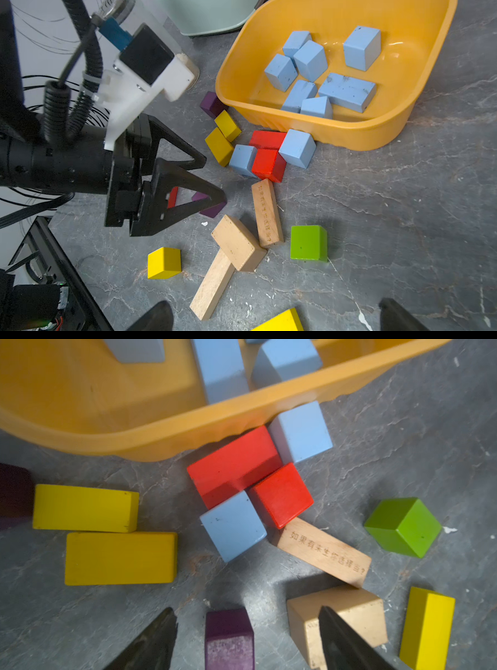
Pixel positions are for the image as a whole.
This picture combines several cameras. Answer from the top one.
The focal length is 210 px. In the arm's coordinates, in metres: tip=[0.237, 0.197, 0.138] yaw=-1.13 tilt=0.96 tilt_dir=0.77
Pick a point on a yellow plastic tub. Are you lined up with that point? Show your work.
Yellow plastic tub: pixel (356, 138)
Where the gripper would land if lowered vertically: (334, 299)
Offset right in the image ≈ 0.044 m
Offset up in the image ≈ 0.131 m
Image right, in the arm's axes = (cos(yaw), sin(yaw)) = (cos(-1.13), sin(-1.13)) = (0.427, -0.904)
Image up, in the arm's axes = (-sin(yaw), cos(yaw)) = (0.904, 0.427)
Move = offset right · image right + offset up · image up = 0.044 · (0.427, -0.904) + 0.131 · (0.904, 0.427) = (0.137, 0.016) m
New position = tip + move = (0.237, 0.197) + (0.137, 0.016) = (0.374, 0.213) m
Distance to move = √(0.137² + 0.016²) = 0.138 m
Lined up (within 0.02 m)? 0.138 ≥ 0.02, so no
